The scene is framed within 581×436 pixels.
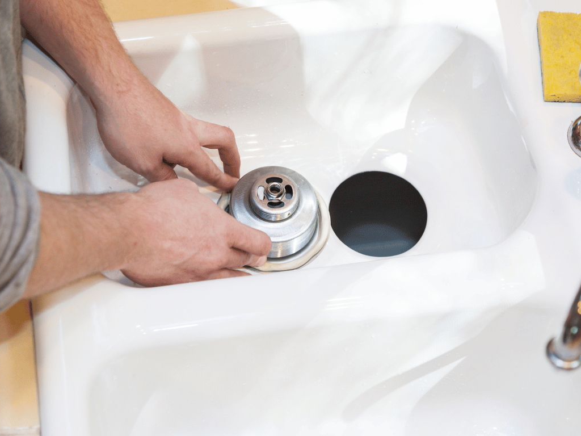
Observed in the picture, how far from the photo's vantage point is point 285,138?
814 mm

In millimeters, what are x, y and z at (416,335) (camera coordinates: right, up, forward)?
(120, -112, 537)

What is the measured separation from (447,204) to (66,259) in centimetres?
48

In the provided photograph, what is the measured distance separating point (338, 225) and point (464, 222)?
0.53 ft

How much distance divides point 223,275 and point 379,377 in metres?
0.20

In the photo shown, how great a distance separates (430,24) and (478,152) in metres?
0.17

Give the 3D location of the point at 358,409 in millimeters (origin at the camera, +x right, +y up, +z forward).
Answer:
(72, -200, 591)

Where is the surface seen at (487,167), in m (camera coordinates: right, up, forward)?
(0.25, 0.06, 0.70)

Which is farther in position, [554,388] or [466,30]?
[466,30]

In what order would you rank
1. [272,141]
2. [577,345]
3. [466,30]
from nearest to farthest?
1. [577,345]
2. [466,30]
3. [272,141]

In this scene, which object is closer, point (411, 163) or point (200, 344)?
point (200, 344)

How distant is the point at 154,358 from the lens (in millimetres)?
525

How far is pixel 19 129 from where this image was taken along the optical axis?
22.2 inches

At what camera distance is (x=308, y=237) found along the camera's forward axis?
707mm

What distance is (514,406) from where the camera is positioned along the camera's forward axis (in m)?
0.57

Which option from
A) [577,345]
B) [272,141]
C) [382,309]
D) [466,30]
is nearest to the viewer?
[577,345]

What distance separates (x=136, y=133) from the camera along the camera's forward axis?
658 mm

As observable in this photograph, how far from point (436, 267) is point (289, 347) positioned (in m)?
0.16

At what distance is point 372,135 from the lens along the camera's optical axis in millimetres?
803

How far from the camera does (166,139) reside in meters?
0.66

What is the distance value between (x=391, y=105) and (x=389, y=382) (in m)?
0.40

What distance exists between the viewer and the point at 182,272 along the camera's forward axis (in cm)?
59

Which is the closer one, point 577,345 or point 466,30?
point 577,345
